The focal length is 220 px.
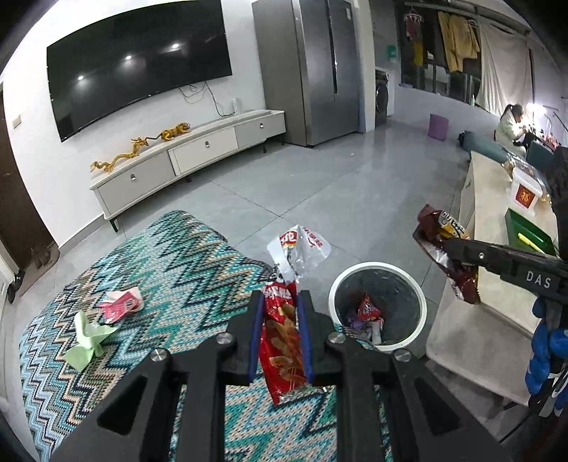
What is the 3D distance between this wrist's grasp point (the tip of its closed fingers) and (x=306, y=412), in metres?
0.128

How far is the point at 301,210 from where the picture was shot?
1210mm

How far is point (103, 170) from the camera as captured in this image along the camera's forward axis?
3.807 feet

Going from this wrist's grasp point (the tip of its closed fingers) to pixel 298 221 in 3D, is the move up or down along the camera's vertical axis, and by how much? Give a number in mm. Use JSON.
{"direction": "up", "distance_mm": 123}

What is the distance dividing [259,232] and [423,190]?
3.876ft

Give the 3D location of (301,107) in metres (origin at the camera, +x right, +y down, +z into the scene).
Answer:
(0.188, -1.205, 1.739)

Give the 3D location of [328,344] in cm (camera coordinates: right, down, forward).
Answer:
(1.8, 4.1, 7.7)

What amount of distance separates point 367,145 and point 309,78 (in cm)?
92.8

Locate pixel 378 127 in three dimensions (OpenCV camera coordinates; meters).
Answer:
(1.388, -1.585, 2.591)

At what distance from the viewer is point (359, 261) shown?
0.892 metres

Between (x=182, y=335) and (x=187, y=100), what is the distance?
191.8 cm

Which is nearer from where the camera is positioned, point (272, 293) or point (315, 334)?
point (315, 334)

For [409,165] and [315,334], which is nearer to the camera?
[315,334]

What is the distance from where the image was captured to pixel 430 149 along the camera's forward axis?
197.4 centimetres

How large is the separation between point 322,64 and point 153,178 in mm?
1755

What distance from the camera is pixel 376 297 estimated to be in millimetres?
593

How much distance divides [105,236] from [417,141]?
3.428 m

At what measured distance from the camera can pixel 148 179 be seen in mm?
1338

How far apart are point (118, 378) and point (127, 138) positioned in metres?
1.763

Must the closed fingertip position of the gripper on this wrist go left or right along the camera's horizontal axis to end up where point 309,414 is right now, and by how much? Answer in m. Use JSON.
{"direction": "right", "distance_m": 0.026}

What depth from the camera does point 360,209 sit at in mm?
1172

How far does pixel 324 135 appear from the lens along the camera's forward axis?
6.554ft

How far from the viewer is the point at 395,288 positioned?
0.532 meters

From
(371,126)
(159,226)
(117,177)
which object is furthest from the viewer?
(371,126)

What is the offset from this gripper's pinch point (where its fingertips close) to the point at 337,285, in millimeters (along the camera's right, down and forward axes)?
(135, 77, 376)

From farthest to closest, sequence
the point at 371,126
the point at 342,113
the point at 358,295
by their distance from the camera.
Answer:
the point at 371,126, the point at 342,113, the point at 358,295

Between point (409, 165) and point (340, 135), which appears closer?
point (409, 165)
